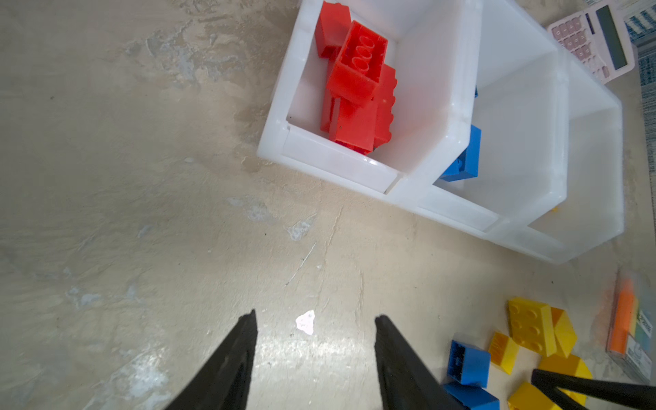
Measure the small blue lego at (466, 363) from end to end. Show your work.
Real size ≈ 4.0 cm
Edges: (449, 361), (489, 367)
Size in pixels = √((489 − 449)² + (367 − 361)²) = 40 px
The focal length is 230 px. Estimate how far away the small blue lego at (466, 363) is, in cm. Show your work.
Distance from the camera = focal length × real size / size in pixels = 230 × 4.0 / 40 = 23.0 cm
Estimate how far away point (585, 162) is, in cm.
26.8
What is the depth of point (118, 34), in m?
0.160
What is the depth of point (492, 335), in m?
0.264
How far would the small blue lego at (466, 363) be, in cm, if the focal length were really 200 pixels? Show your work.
Distance from the camera = focal length × real size / size in pixels = 200 × 4.0 / 40 = 20.0 cm
